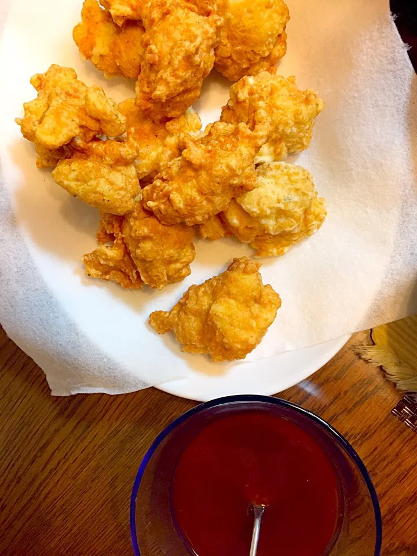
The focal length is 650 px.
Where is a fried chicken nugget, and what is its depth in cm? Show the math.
Location: (222, 313)
Edges: (158, 333), (274, 291)
Size in the image = sqrt((274 - 158)^2 + (333 - 291)^2) = 123 px
Real size: about 7.2 cm
Distance = focal length * real size / size in the image = 650 * 7.2 / 123 = 38.0 cm
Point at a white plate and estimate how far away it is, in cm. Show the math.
Location: (256, 374)
Edges: (164, 391), (347, 341)
Size in the image = sqrt((347 - 164)^2 + (391 - 341)^2) = 190 px
Real size: about 11.4 cm
Distance = focal length * real size / size in the image = 650 * 11.4 / 190 = 39.0 cm
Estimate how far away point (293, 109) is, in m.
0.37
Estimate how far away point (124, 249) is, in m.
0.38
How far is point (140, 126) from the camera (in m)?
0.38
